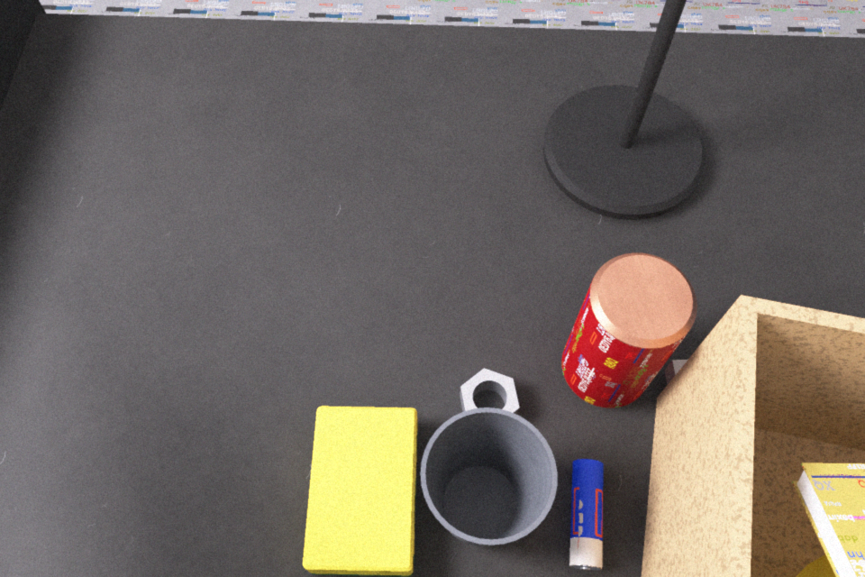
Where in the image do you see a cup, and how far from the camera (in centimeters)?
(488, 476), 53.0 centimeters

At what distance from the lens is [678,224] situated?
630mm

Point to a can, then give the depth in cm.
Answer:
[627, 328], 45.3 cm

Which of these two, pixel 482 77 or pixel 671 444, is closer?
pixel 671 444

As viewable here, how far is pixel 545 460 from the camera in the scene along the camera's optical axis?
1.499 ft

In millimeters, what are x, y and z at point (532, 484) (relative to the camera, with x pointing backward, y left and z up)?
(-485, -65, -126)

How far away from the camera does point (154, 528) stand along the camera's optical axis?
517 mm

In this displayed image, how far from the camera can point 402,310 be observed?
59.3cm

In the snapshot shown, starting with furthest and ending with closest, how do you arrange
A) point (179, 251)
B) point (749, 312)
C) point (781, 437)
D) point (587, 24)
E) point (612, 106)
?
point (587, 24) > point (612, 106) > point (179, 251) > point (781, 437) > point (749, 312)

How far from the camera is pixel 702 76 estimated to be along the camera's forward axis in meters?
0.705

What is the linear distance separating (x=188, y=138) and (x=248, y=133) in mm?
53

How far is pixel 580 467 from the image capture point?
51.8 cm

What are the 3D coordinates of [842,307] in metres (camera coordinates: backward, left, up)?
(-0.595, -0.324, -0.015)

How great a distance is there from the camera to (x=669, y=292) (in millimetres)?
464

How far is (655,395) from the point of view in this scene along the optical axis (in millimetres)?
562

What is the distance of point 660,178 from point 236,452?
40.2cm

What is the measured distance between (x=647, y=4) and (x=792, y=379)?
5.703 ft

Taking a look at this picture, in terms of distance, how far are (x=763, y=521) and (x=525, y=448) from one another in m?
0.182

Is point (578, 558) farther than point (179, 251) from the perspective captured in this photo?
No
